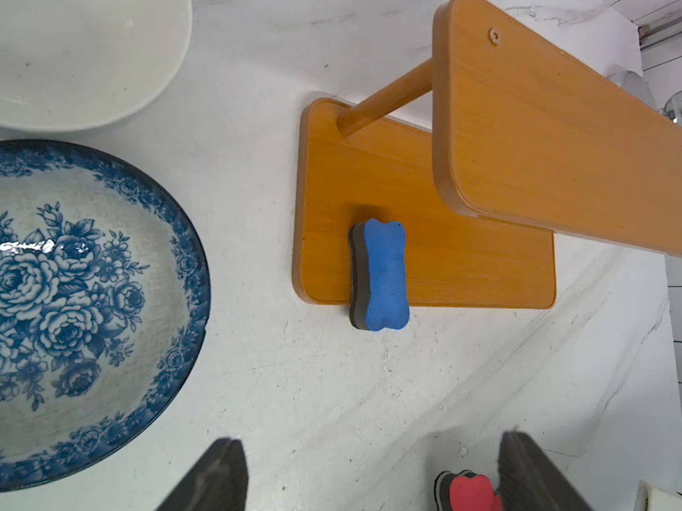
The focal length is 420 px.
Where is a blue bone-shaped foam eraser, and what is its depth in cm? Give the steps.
Pixel: (379, 308)
Endpoints: (353, 275), (406, 274)
Apparent span = sqrt((406 - 353)**2 + (275 - 274)**2) = 53 px
True span ~ 3.6 cm
Distance from the camera = focal length * true span / apparent span = 420 * 3.6 / 53 = 28.5 cm
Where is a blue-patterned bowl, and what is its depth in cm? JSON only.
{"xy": [4, 303], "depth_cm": 18.5}
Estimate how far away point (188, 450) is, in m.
0.232
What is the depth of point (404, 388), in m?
0.325
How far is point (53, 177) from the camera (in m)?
0.179
